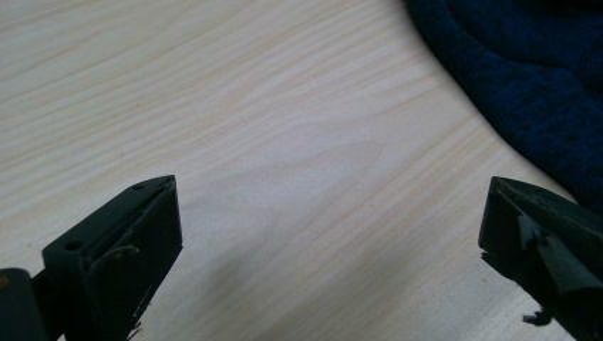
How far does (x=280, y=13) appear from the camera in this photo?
178 millimetres

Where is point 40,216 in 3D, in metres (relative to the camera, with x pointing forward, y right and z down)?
(0.121, -0.103, 0.019)

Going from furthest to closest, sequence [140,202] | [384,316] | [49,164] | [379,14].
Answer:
[379,14] > [49,164] > [384,316] > [140,202]

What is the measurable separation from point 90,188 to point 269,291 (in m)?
0.09

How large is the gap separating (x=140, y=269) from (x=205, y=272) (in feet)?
0.15

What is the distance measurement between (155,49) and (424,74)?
143 mm

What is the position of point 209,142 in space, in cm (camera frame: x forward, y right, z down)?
(13.8, -4.0, -1.2)

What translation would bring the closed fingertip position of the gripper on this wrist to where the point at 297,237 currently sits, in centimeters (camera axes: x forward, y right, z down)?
(0.7, -1.2, 2.0)

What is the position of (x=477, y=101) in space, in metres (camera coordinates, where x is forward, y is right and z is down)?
(0.150, 0.087, -0.034)

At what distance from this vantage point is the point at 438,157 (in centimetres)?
13.8

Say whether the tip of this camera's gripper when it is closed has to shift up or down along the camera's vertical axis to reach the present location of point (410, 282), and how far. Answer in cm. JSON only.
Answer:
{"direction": "down", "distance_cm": 3.5}

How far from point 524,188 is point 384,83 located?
0.10 metres

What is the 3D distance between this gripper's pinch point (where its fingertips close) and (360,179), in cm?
2.5

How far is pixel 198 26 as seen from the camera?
171 mm

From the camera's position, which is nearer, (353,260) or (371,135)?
(353,260)

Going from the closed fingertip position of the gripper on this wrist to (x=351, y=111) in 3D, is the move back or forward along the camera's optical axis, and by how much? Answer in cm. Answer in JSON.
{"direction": "forward", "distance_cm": 3.6}

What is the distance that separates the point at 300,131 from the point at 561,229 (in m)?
0.10

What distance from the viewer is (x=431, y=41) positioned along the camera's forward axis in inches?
6.45

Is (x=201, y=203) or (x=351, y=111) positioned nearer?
(x=201, y=203)

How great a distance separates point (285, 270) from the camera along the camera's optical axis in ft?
0.38

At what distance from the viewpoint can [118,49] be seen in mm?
162

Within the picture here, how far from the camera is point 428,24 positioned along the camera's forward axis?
0.16 metres

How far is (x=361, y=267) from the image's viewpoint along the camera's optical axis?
0.380 feet

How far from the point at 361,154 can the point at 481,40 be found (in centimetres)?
8.4

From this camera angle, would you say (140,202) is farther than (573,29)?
No

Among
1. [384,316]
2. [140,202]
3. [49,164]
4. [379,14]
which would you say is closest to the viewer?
[140,202]

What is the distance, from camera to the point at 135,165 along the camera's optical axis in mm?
132
